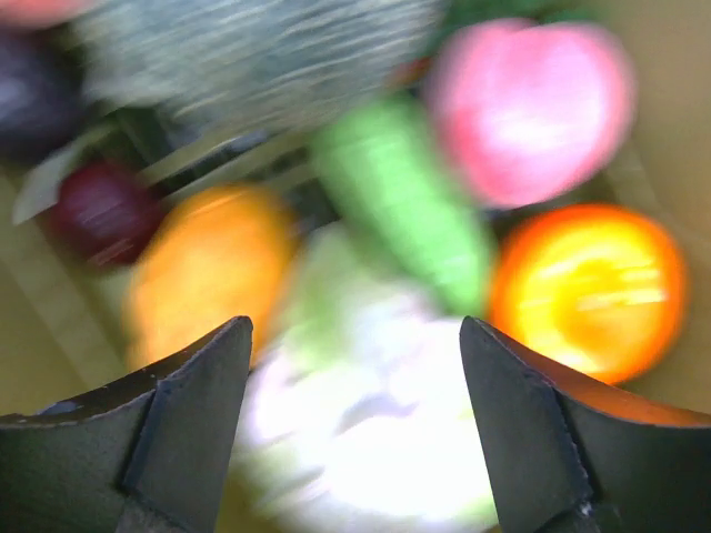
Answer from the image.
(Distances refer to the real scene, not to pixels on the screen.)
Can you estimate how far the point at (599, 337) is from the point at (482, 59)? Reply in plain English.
Taking depth into account, the point at (482, 59) and the point at (599, 337) are 12.6 cm apart.
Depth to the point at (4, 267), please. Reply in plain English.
The point at (4, 267) appears at a camera distance of 18.6 cm.
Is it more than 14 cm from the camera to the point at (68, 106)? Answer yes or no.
yes
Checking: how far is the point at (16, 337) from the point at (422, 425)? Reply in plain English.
The actual distance between the point at (16, 337) and the point at (422, 425) is close to 17.4 cm.
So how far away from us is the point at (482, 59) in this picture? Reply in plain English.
From where the picture was taken, the point at (482, 59) is about 17.6 cm away.
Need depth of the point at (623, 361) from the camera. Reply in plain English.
The range from the camera to the point at (623, 361) is 18.3 cm.
